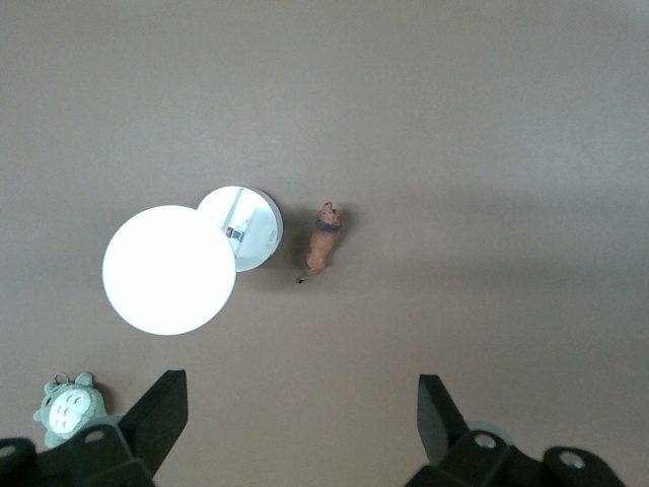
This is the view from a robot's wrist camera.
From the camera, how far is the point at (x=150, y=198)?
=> Approximately 57.1 centimeters.
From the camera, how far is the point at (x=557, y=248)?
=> Approximately 53.3 centimeters.
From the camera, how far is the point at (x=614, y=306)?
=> Approximately 53.9 centimeters.
